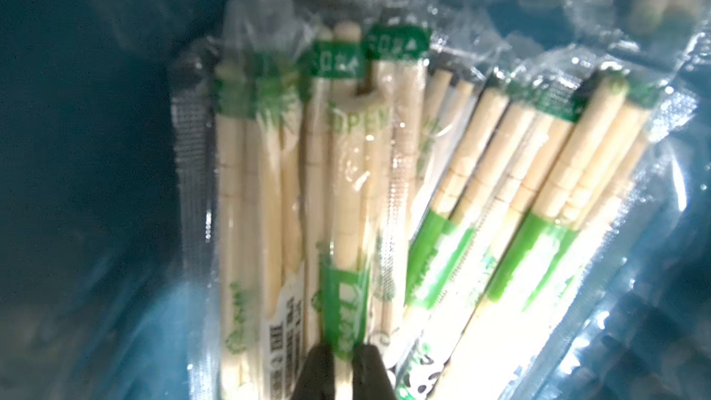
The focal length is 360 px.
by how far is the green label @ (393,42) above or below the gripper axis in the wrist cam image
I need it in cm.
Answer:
Up by 7.7cm.
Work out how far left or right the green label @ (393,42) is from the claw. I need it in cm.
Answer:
Right by 0.9cm.
